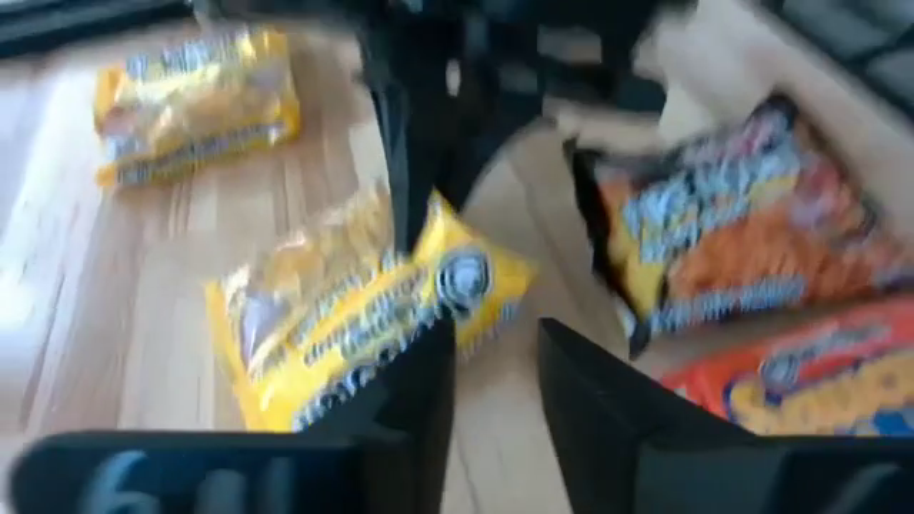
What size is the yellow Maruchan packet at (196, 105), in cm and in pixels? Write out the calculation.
True size ≈ 12.5 cm
Edge pixels: (98, 133), (292, 78)
Size in pixels = √((292 - 98)² + (133 - 78)²) = 202 px
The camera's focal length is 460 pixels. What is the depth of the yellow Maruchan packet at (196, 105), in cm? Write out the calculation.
Depth = focal length × true size / size in pixels = 460 × 12.5 / 202 = 28.5 cm
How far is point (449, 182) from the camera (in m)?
0.19
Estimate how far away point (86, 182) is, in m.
0.31
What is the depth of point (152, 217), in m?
0.29
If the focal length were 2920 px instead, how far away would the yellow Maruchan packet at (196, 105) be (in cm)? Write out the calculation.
Depth = focal length × true size / size in pixels = 2920 × 12.5 / 202 = 180.7 cm
